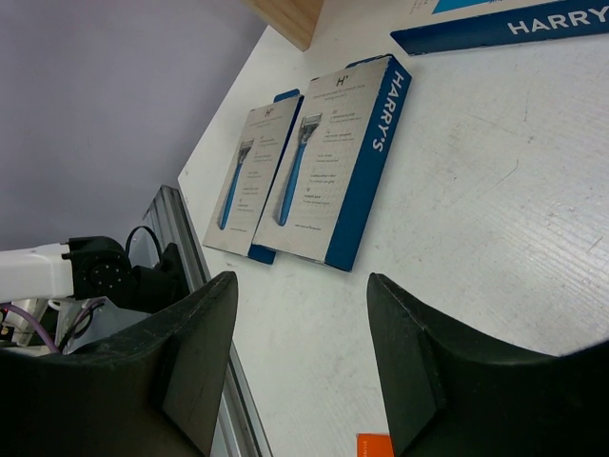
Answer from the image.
[INFO] the spot at (333, 92) observed depth: 363 millimetres.
[INFO] depth reading for the spot at (533, 400): 44 millimetres.
[INFO] the spot at (392, 22) depth (from camera): 390 millimetres.
[INFO] sensor-to-spot at (146, 139) distance: 700 millimetres.
